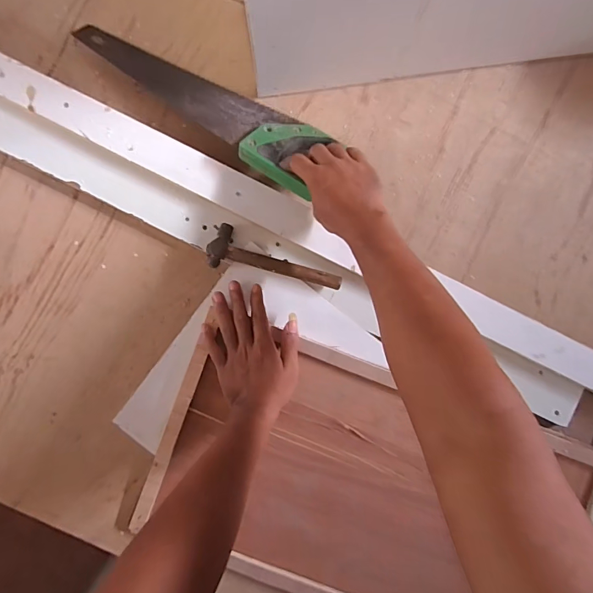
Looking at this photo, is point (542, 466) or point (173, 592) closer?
point (542, 466)

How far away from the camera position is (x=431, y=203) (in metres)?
0.600

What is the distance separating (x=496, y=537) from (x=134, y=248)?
0.534m

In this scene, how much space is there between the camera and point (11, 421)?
0.555m

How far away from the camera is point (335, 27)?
0.477 m

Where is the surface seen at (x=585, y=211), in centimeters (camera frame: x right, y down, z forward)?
(44.2, -13.0, 60.8)

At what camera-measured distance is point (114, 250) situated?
57.3cm

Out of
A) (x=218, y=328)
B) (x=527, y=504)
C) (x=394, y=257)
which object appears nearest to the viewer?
(x=527, y=504)

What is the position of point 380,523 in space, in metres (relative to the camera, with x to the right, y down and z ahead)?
(0.123, 0.331, 0.577)

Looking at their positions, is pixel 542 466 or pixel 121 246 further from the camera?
pixel 121 246

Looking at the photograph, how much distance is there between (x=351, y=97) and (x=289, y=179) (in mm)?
195

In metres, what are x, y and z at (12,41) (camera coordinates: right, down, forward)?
(-0.404, -0.363, 0.564)

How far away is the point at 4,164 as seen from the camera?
1.848ft

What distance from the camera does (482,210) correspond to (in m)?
0.605

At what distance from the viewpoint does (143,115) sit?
0.576 meters

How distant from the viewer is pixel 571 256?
608 millimetres

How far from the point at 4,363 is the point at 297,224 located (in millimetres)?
457

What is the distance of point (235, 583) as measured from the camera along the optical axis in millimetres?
555

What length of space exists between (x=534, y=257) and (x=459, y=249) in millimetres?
118

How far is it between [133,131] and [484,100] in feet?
1.701

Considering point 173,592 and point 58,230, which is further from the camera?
point 58,230

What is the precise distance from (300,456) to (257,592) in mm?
199

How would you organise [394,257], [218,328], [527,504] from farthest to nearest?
[218,328], [394,257], [527,504]
